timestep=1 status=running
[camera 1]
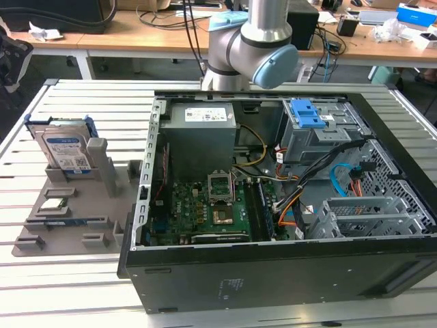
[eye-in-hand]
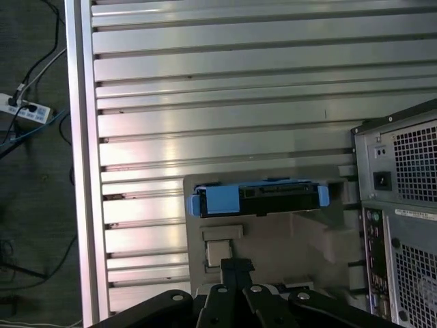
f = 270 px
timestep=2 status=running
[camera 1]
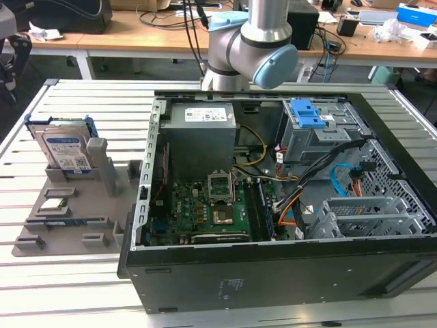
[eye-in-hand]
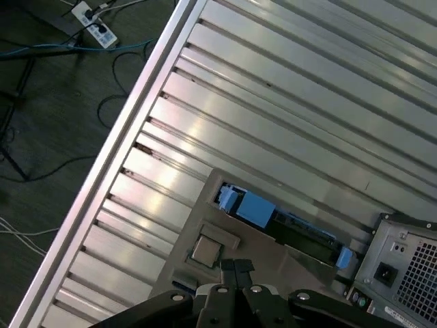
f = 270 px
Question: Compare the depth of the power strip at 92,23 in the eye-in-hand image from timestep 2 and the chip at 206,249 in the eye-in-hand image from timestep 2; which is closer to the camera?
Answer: The chip.

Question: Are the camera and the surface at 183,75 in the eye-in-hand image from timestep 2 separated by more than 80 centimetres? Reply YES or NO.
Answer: NO.

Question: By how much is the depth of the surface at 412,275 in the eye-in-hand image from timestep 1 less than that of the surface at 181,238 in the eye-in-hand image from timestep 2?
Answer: 8.2 centimetres.

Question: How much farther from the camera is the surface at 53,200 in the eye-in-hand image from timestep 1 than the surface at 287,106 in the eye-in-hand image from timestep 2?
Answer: 80.2 centimetres.

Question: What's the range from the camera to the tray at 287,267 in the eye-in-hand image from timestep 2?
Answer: Approximately 36.7 centimetres.

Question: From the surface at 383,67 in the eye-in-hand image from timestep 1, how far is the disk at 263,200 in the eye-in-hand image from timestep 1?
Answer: Approximately 31.7 centimetres.

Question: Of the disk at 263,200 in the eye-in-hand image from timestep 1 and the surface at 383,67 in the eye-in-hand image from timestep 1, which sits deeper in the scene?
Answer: The surface at 383,67 in the eye-in-hand image from timestep 1.

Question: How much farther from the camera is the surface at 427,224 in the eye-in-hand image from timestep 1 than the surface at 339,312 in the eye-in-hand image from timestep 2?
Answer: 15.8 centimetres.

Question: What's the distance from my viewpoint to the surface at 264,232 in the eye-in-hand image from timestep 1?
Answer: Approximately 36.7 centimetres.

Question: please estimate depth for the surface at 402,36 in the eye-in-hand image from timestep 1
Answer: Approximately 39.4 centimetres.

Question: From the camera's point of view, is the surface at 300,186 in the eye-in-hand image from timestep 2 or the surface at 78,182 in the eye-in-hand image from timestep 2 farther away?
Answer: The surface at 78,182 in the eye-in-hand image from timestep 2.

